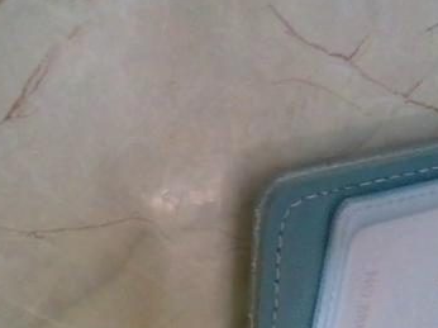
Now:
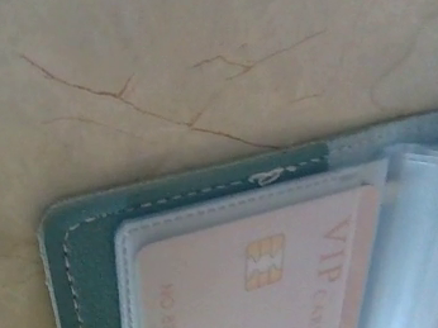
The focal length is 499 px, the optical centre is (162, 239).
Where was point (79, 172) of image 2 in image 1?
[293, 142]
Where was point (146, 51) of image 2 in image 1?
[385, 10]
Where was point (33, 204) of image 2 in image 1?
[245, 173]
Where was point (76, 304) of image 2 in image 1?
[277, 288]
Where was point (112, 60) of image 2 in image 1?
[351, 18]
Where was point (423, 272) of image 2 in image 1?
out of view
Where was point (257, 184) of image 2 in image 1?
out of view
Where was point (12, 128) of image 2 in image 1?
[243, 88]
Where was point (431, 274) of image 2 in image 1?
out of view
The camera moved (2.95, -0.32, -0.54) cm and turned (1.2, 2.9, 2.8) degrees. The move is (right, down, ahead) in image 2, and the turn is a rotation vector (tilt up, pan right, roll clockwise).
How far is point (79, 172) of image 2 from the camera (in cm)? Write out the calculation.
In image 1: (293, 142)
Lens distortion: small
Without the rotation = (293, 142) rotated by (-1.2, -2.9, -2.8) degrees = (261, 148)
Disparity in x = 261 - 79 = 182 px
Pixels from centre = 261 - 162 = 99 px
Depth = (focal length * move right - pixels from centre * move ahead) / disparity = (499 * 2.95 - 99 * (-0.54)) / 182 = (1472.05 - (-53.46)) / 182 = 1525.51 / 182 = 8.4 cm
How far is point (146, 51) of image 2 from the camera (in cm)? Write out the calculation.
In image 1: (385, 10)
Lens distortion: small
Without the rotation = (385, 10) rotated by (-1.2, -2.9, -2.8) degrees = (343, 17)
Disparity in x = 343 - 146 = 197 px
Pixels from centre = 343 - 162 = 181 px
Depth = (focal length * move right - pixels from centre * move ahead) / disparity = (499 * 2.95 - 181 * (-0.54)) / 197 = (1472.05 - (-97.74)) / 197 = 1569.79 / 197 = 8.0 cm
